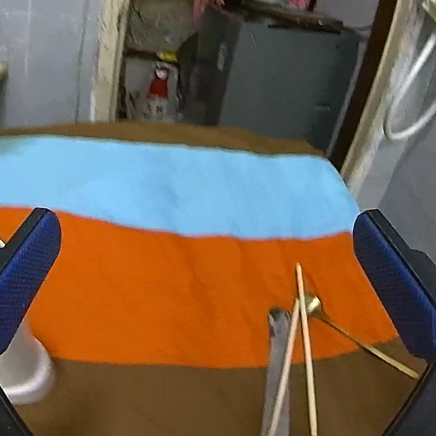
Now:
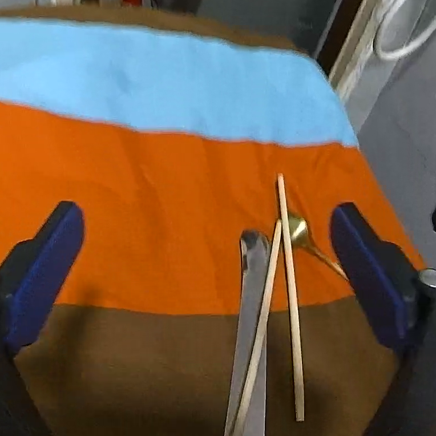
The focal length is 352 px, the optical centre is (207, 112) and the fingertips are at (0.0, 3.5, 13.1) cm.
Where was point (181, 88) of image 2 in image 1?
[217, 198]
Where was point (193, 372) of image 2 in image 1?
[237, 407]
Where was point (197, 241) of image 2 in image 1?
[237, 318]
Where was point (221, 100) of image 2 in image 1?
[250, 206]
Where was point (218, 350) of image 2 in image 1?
[255, 391]
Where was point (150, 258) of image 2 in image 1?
[204, 331]
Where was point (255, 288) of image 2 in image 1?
[280, 348]
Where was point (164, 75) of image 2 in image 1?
[203, 187]
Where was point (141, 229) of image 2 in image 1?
[195, 311]
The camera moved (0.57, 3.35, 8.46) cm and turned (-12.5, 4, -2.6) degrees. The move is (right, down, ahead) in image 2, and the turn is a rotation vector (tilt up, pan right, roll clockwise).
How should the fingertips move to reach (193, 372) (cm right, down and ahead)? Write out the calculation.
In image 1: (237, 407)
Lens distortion: too large to triangulate
Depth ≈ 14.1 cm
Right of the camera ≈ -0.7 cm
Down from the camera ≈ 13.0 cm
From the fingertips = (right, down, depth) - fingertips = (-0.7, 13.0, 14.1) - (0.0, 3.5, 13.1) = (-0.7, 9.5, 1.0) cm
Between the fingers? no
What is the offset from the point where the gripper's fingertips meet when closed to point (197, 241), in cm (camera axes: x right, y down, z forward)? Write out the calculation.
In image 1: (237, 318)
Lens distortion: too large to triangulate
Depth ≈ 21.3 cm
Right of the camera ≈ -0.7 cm
Down from the camera ≈ 8.2 cm
From the fingertips = (right, down, depth) - fingertips = (-0.7, 8.2, 21.3) - (0.0, 3.5, 13.1) = (-0.7, 4.7, 8.2) cm
Between the fingers? no
